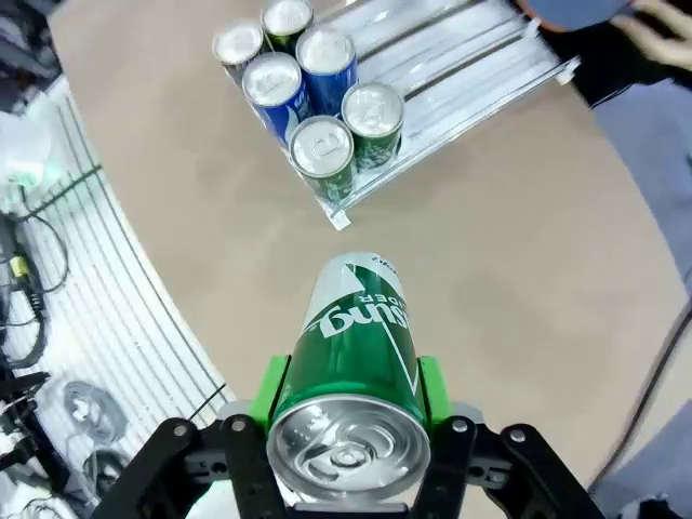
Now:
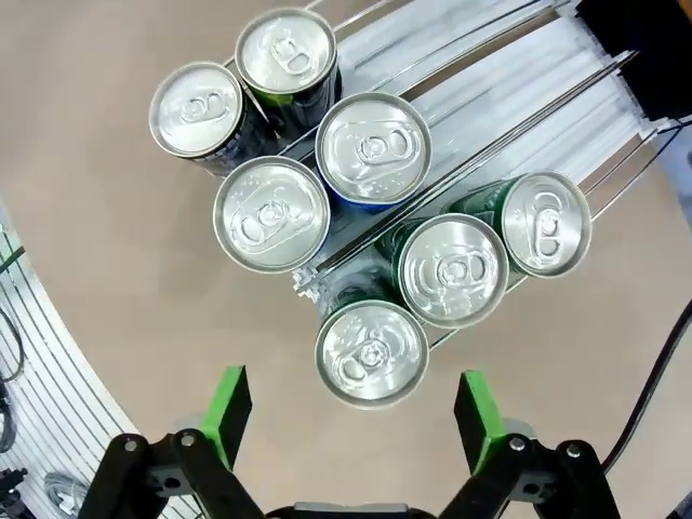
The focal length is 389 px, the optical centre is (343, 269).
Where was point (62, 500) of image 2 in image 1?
[77, 407]
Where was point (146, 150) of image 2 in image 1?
[199, 90]
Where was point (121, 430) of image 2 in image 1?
[145, 332]
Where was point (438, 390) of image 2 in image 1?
[394, 253]
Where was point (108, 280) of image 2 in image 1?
[162, 174]
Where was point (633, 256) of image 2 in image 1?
[556, 165]
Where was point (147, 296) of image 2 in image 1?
[189, 183]
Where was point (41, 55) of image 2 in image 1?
[122, 31]
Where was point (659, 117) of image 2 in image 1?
[569, 62]
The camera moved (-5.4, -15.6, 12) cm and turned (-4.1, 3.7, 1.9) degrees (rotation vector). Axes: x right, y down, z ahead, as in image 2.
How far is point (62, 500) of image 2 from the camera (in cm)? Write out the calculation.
In image 1: (77, 407)
Lens distortion: too large to triangulate
Depth ≈ 46.3 cm
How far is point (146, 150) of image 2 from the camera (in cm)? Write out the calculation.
In image 1: (199, 90)
Lens distortion: too large to triangulate
Depth ≈ 30.1 cm
